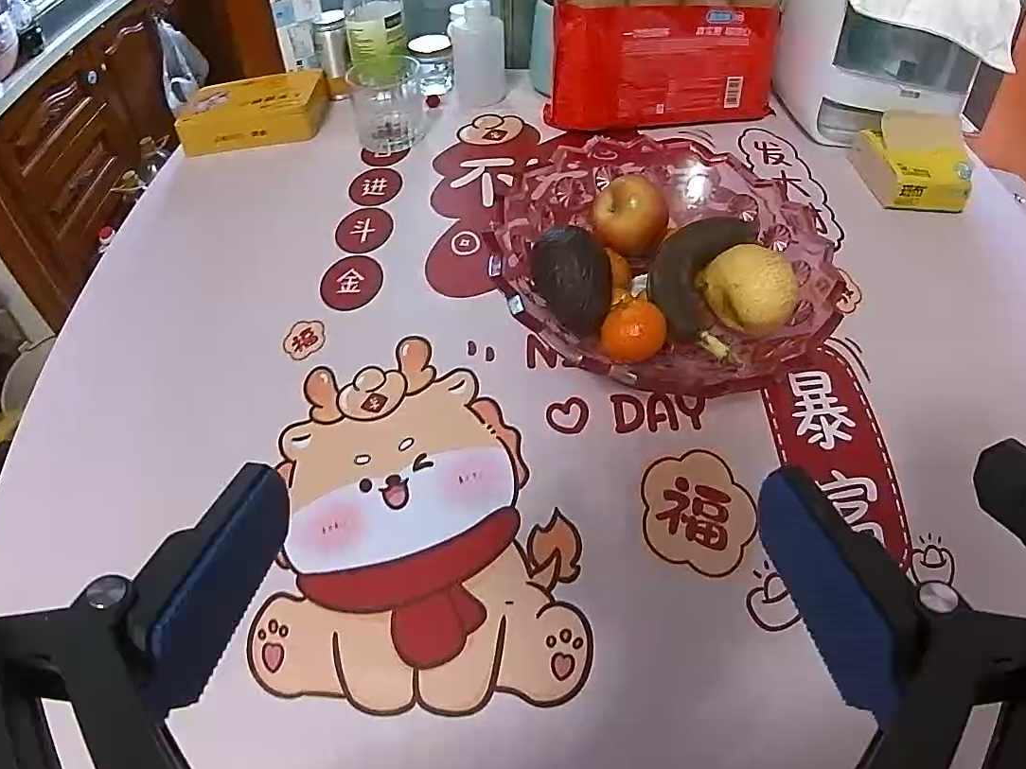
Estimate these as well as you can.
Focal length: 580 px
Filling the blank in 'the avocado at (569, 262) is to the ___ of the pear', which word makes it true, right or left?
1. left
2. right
1.
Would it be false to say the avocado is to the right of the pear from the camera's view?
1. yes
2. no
1.
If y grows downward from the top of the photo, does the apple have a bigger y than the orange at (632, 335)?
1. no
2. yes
1.
